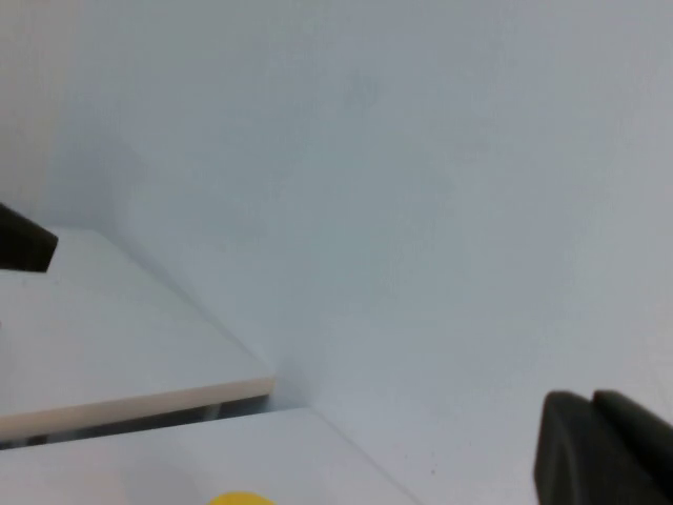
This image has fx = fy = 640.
**Question:** Tell me the distance between the camera and the spot at x=359, y=400. Report lengths in m.
**Answer:** 0.811 m

**Question:** what depth is the spot at x=422, y=398 at
Report lengths in m.
**Answer:** 0.744 m

**Question:** Quick one: depth of the spot at x=498, y=217 (m)?
**Answer:** 0.661 m

